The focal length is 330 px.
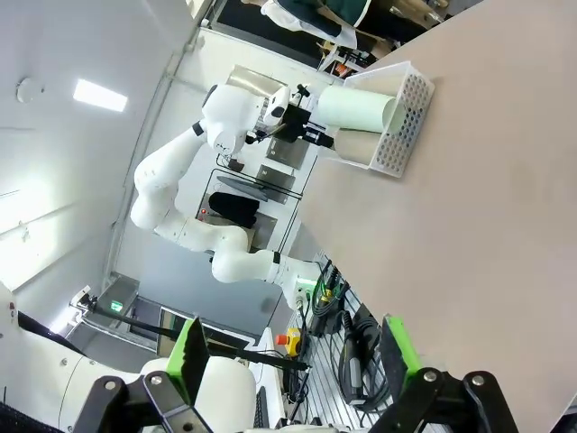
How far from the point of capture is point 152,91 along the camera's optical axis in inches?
128.00

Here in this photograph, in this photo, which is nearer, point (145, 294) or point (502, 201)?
point (502, 201)

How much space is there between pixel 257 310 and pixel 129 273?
6.059ft

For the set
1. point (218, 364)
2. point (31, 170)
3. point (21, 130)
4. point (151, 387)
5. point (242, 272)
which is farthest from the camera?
point (31, 170)

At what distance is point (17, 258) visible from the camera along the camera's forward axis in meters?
1.752

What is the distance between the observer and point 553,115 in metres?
0.253

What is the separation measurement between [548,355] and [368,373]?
1.765 feet

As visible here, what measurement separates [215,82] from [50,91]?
2.442m

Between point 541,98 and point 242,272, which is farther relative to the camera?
point 242,272

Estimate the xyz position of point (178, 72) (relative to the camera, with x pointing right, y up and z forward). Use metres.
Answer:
(-1.394, 1.946, 3.639)

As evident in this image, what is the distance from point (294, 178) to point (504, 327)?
3.947 metres

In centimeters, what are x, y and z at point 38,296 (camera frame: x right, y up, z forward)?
(-216.3, -59.1, 217.8)

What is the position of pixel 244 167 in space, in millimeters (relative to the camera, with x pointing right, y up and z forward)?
(-564, 752, 4022)

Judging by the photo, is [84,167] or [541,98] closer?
[541,98]

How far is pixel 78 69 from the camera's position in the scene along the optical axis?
5.841ft

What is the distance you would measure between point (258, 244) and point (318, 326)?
3403 mm

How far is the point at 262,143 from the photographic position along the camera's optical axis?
3.968 meters

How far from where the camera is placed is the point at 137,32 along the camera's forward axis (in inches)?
90.52

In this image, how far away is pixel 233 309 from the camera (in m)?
4.345

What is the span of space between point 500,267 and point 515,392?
13.0cm

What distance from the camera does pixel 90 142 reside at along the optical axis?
7.823 feet

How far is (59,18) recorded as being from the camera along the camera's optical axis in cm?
129.9

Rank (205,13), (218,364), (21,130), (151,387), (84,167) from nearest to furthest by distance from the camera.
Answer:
(151,387) < (218,364) < (21,130) < (84,167) < (205,13)
